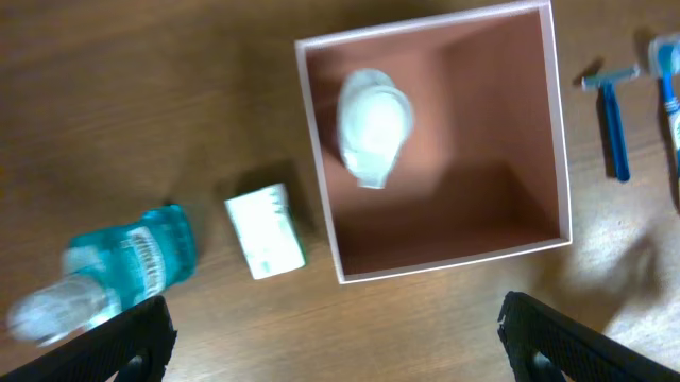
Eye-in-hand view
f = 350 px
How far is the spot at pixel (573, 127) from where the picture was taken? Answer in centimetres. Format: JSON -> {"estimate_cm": 35.7}
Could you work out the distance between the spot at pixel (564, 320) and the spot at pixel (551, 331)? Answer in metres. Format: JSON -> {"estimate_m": 0.004}
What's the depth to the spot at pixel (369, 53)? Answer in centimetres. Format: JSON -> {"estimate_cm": 31.8}
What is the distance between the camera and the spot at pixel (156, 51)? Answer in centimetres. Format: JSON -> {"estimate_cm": 34.5}
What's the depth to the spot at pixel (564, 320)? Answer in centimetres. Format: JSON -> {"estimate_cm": 7.4}
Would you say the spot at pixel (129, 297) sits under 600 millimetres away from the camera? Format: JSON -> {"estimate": true}
